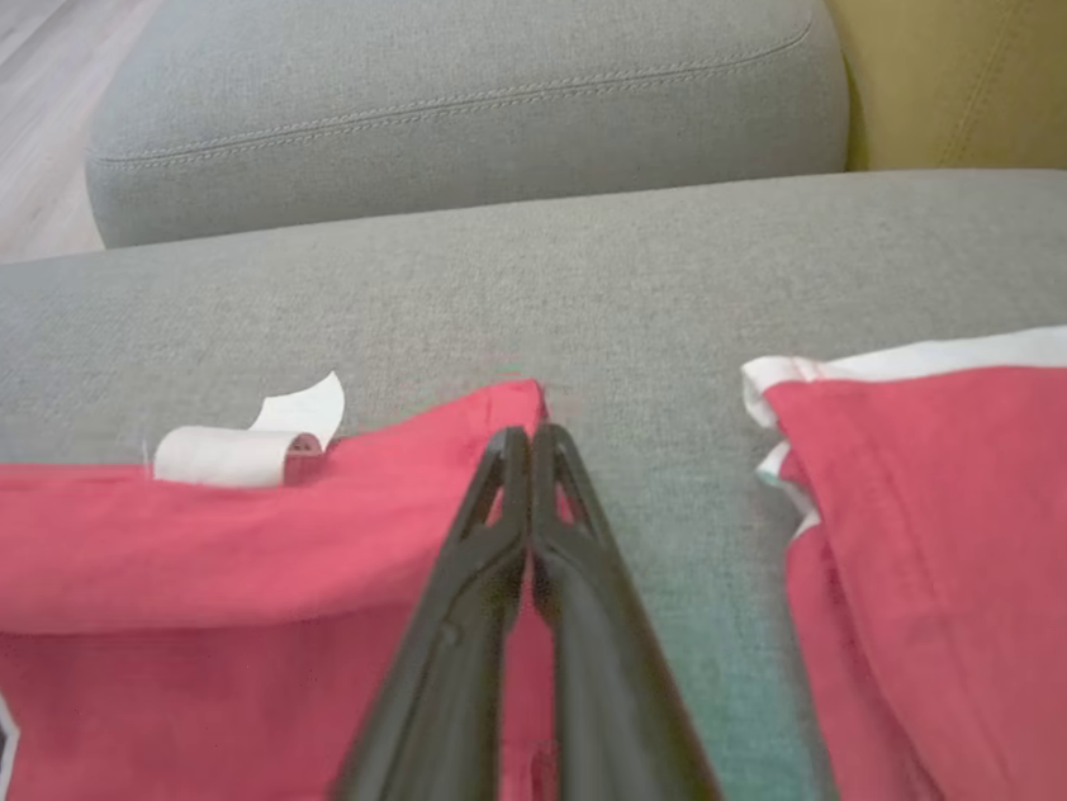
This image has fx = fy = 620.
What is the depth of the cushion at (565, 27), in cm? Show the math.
Physical size ≈ 49.3 cm
Edge pixels: (118, 75), (820, 1)
Size in pixels = √((820 - 118)² + (75 - 1)²) = 706 px
Distance from the camera = focal length × physical size / size in pixels = 620 × 49.3 / 706 = 43.3 cm
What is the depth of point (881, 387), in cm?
14.7
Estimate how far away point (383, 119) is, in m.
0.394
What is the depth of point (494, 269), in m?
0.244
